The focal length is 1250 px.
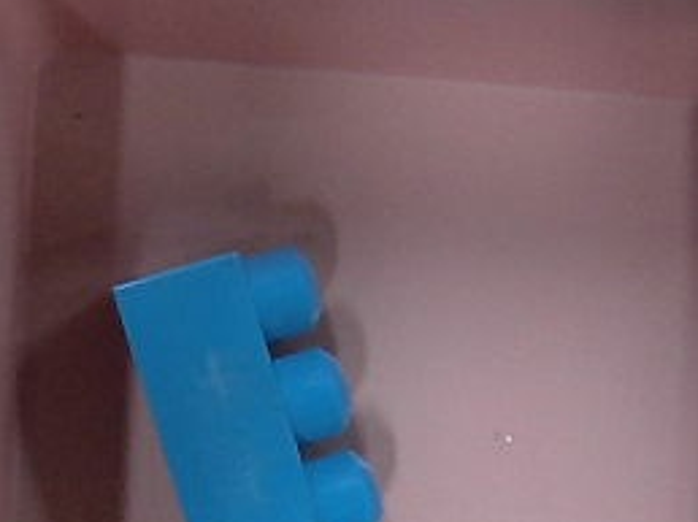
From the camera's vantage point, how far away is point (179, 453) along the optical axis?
0.350m

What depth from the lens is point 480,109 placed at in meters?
0.399

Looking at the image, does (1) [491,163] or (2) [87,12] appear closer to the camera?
(2) [87,12]

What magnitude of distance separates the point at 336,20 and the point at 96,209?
97 mm

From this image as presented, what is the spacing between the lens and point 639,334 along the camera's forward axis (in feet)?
1.332

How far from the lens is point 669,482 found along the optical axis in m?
0.408

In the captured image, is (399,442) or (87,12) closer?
(87,12)

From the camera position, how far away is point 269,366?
0.354 m

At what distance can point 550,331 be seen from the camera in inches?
15.80

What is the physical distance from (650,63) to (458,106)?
6.0cm

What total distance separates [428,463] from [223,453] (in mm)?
74

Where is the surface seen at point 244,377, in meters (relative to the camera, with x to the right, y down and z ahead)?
(-0.029, 0.033, 0.353)

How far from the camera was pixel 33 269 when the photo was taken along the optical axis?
14.69 inches

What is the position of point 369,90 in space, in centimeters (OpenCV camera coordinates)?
(0.6, -5.2, 39.3)

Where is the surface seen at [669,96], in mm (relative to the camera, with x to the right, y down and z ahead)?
(98, -51, 406)

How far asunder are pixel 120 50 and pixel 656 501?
219 mm

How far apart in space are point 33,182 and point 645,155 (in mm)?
190

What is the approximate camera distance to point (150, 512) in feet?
1.246

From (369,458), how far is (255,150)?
102mm

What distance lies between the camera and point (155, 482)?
380 millimetres
